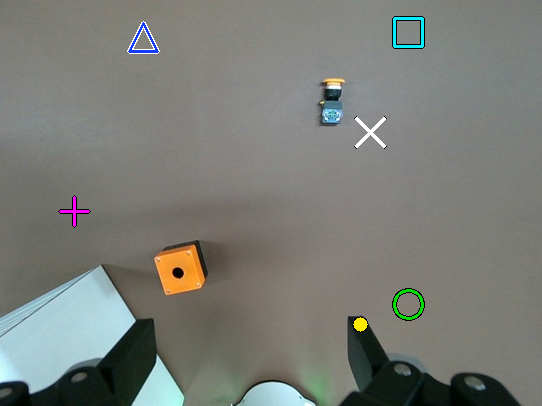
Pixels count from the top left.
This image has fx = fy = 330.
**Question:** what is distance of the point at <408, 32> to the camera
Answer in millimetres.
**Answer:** 578 mm.

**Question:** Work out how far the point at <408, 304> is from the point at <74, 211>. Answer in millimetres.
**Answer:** 710 mm.

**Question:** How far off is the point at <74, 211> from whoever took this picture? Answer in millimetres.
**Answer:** 654 mm.

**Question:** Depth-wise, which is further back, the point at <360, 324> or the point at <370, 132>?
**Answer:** The point at <370, 132>.

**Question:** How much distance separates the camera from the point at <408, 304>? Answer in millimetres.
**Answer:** 679 mm.

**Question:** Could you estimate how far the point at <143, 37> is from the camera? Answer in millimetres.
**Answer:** 590 mm.

